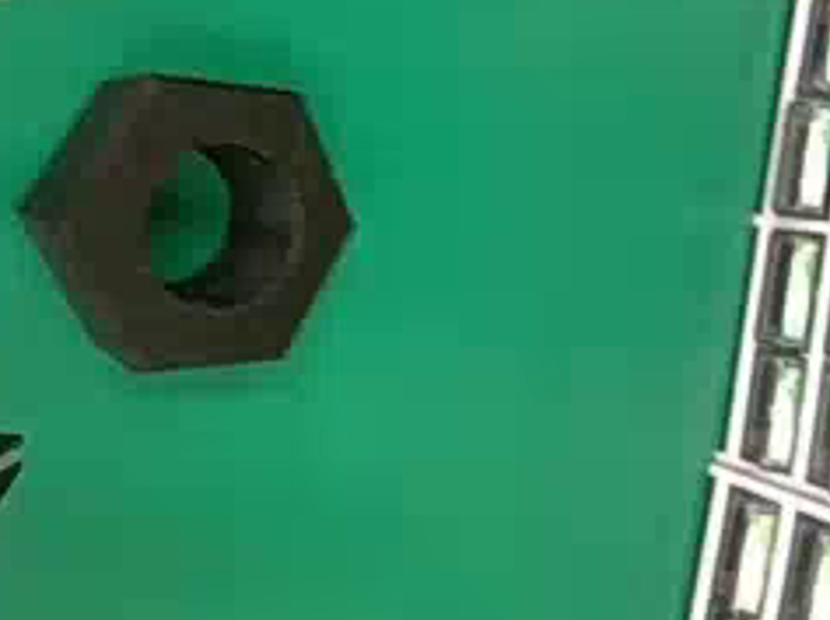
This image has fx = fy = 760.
width of the nut at <99, 222> in millimetres? Leave out the unit. 98
Tell me the distance between the camera and the nut at <99, 222>. In millimetres, please. Leave out the unit. 205
